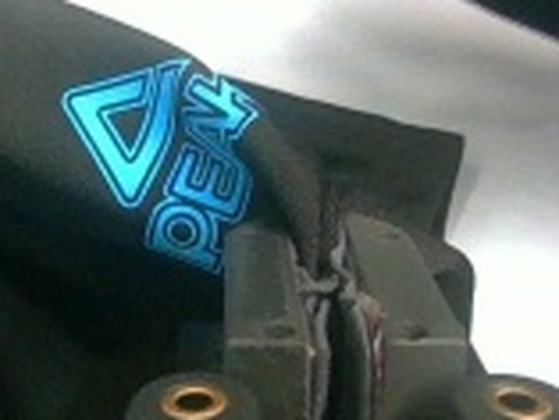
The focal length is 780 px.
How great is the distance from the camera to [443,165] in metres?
0.23

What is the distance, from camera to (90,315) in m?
0.19

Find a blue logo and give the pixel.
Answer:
[169, 158]

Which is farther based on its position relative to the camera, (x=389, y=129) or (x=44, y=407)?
(x=389, y=129)

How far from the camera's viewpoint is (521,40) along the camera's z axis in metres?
0.28

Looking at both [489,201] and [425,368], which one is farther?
[489,201]

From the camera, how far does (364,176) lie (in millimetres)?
227

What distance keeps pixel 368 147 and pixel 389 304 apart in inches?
5.69

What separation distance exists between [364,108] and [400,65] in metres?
0.02

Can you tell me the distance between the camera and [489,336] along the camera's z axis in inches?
8.37

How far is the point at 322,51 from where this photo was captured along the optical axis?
26.1cm

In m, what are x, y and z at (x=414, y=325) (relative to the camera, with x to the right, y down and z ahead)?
(0.015, 0.013, 0.084)

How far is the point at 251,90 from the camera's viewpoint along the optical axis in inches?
9.35

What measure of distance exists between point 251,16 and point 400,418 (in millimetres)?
205

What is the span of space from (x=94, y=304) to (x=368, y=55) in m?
0.13

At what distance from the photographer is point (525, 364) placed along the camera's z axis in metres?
0.21

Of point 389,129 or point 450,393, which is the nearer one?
point 450,393

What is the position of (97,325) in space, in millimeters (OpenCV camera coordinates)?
(-46, 29, 192)
